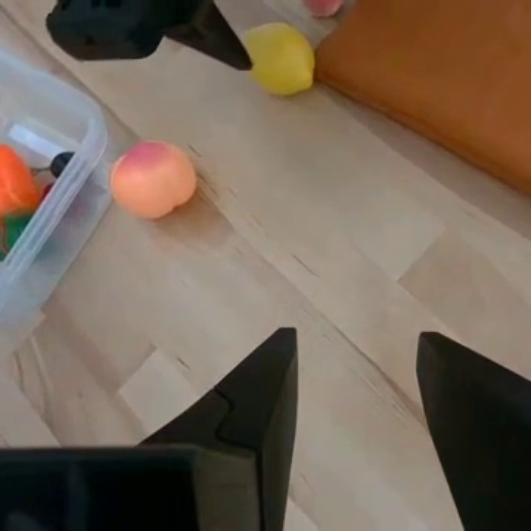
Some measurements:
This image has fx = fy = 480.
Question: In a horizontally flipped, selfie-style version of this photo, is the peach-pink ball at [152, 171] on the right or left?
Answer: right

Question: Would a gripper entering from the left border of the photo reach the peach-pink ball sooner than one entering from the right border?
Answer: yes

